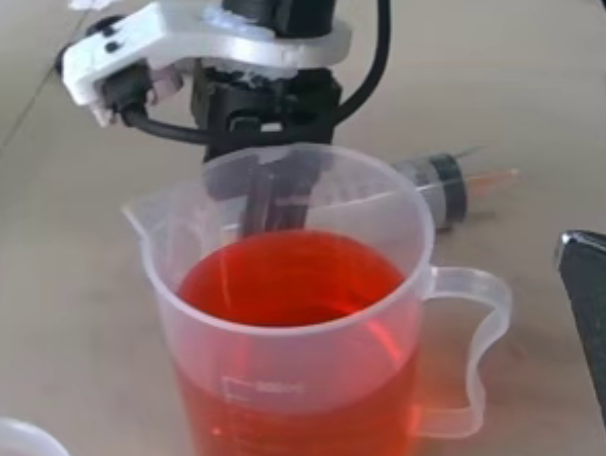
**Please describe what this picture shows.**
The picture shows a translucent plastic jug holding red liquid on a pale surface, with a syringe-like object lying behind it and a black and white mechanical device at the top.

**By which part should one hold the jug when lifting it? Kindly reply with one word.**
Handle

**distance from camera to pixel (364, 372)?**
24.3 centimeters

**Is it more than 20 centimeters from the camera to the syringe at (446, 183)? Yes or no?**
yes

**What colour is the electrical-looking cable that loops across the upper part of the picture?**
The cable is black.

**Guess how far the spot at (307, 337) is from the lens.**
22.4 centimeters

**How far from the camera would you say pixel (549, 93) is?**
49.3 centimeters

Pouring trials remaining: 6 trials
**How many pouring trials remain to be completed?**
6 trials remain.

